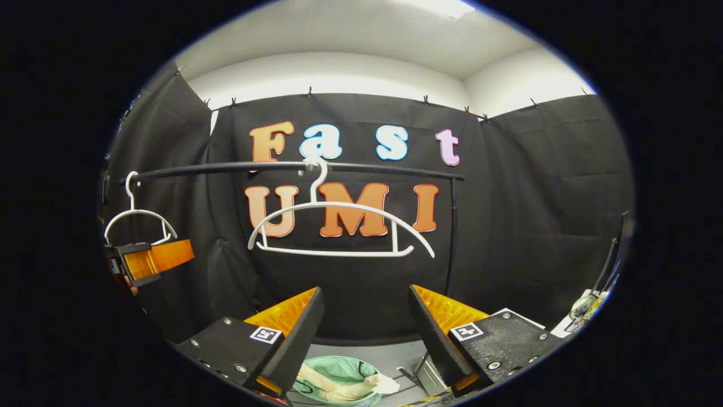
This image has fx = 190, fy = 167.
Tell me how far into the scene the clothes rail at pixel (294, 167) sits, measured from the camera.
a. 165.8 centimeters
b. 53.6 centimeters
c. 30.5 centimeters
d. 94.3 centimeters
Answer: c.
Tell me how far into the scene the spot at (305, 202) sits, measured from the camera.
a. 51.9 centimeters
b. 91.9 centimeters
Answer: b.
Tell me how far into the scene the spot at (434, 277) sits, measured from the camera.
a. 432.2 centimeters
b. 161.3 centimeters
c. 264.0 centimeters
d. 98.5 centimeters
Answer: d.
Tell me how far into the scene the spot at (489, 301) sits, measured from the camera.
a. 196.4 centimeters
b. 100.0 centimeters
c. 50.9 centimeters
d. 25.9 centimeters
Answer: b.
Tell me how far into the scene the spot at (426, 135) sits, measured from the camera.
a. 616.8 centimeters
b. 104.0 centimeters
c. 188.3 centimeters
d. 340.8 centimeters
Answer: b.
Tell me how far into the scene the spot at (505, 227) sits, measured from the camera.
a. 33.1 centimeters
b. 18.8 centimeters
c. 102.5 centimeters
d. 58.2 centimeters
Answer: c.
